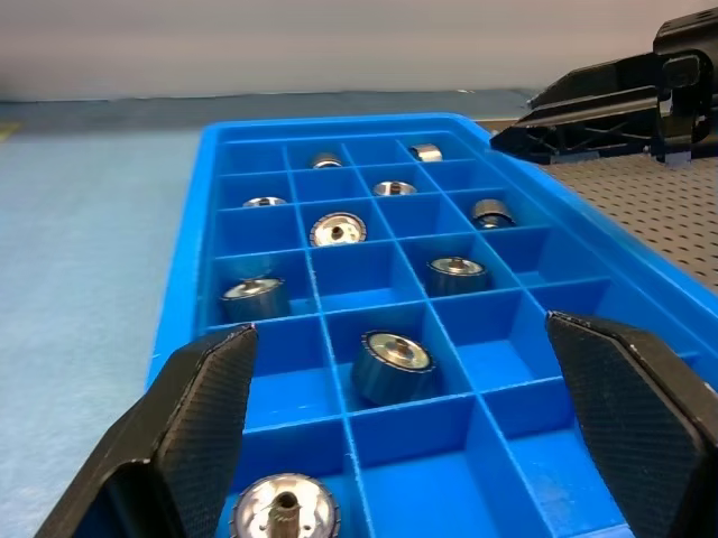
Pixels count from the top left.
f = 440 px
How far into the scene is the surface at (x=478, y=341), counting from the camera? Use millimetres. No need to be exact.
230 millimetres
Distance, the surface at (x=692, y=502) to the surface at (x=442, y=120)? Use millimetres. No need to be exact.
377 millimetres
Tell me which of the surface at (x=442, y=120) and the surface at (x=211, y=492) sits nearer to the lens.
the surface at (x=211, y=492)
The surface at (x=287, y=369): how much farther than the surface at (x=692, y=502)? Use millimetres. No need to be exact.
152 millimetres
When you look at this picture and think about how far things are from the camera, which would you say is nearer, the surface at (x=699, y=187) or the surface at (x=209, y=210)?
the surface at (x=209, y=210)
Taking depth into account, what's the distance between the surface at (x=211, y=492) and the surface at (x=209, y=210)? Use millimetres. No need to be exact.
198 millimetres
